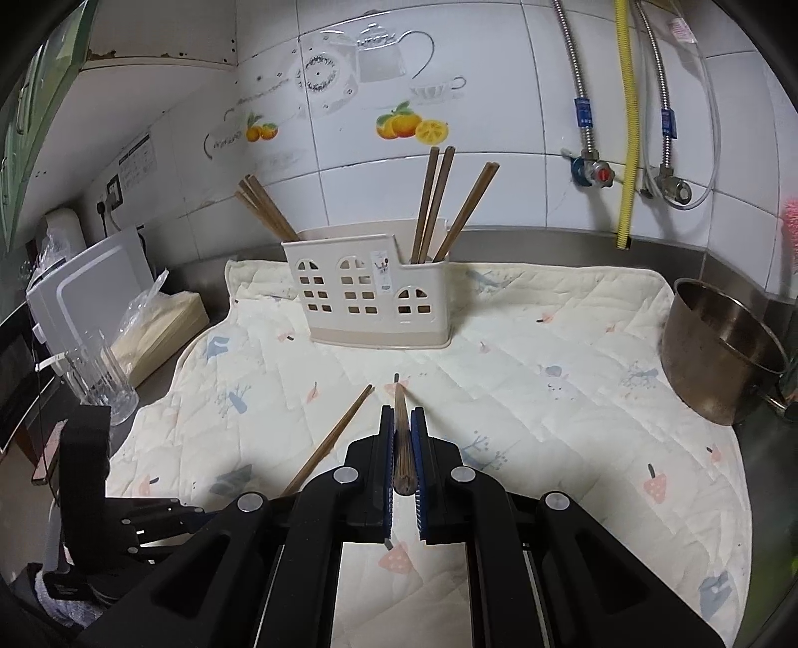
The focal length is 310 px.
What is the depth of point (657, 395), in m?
0.237
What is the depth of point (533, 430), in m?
0.242
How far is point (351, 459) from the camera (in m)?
0.088
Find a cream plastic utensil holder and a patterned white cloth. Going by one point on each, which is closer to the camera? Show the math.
Cream plastic utensil holder: pixel (361, 293), depth: about 34.5 cm
Patterned white cloth: pixel (549, 390), depth: about 27.9 cm
Comparison: 27.9 < 34.5
Closer to the camera: patterned white cloth
